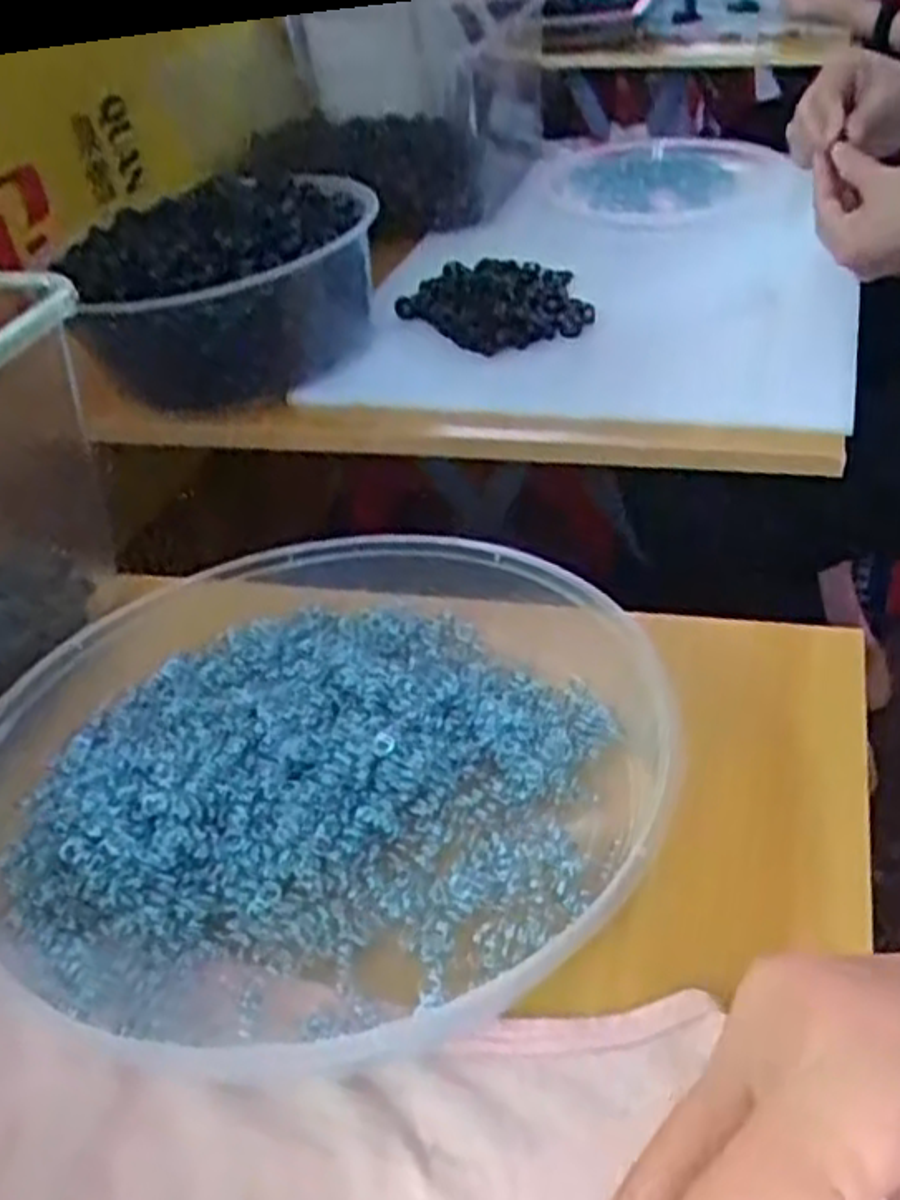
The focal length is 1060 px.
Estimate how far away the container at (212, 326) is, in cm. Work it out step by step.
Opposite edges: (88, 353), (375, 194)
Actual span: about 23.3 cm
Span in pixels = sqrt((375 - 88)^2 + (353 - 194)^2) = 328 px
Distance from the camera = focal length * actual span / span in pixels = 1060 * 23.3 / 328 = 75.3 cm
